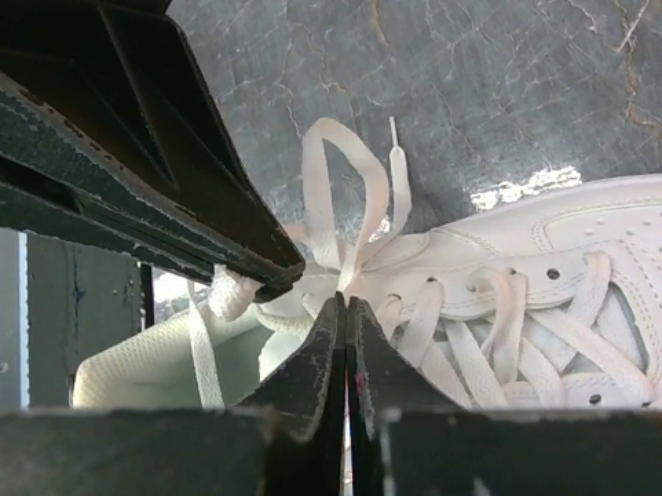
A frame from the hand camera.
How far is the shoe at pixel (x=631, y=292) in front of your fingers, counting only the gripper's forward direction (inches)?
0.5 inches ahead.
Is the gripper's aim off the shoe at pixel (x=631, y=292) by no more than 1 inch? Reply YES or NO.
NO
